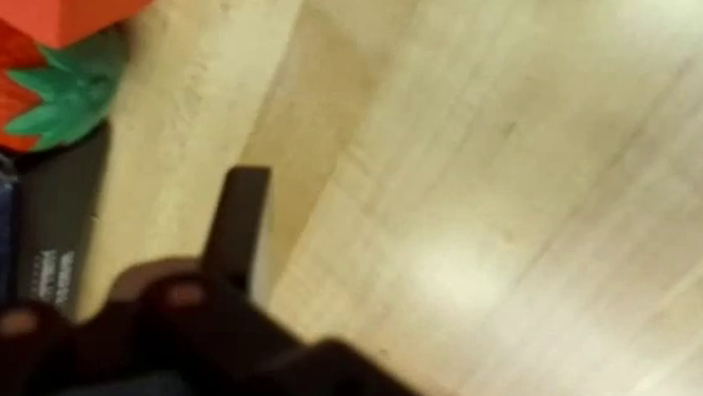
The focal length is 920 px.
- point (601, 184) depth (cm): 20
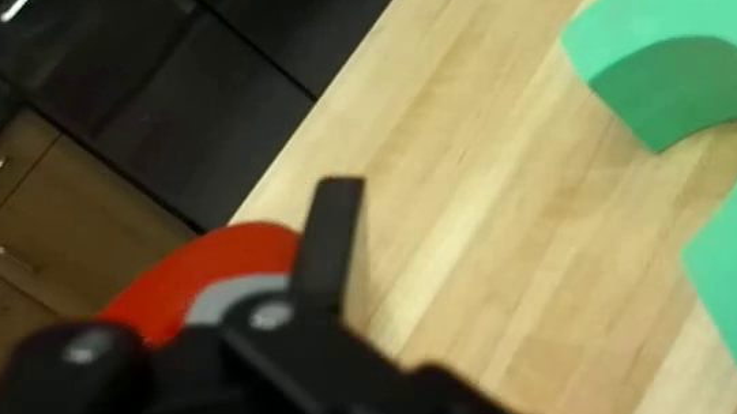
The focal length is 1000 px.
- point (222, 328) depth (cm): 11
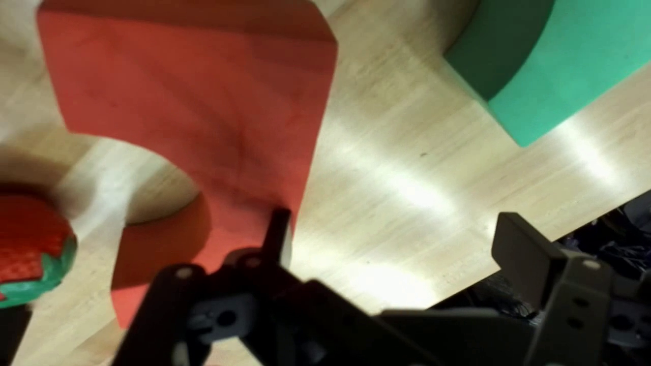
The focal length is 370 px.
- point (249, 105) depth (cm): 12
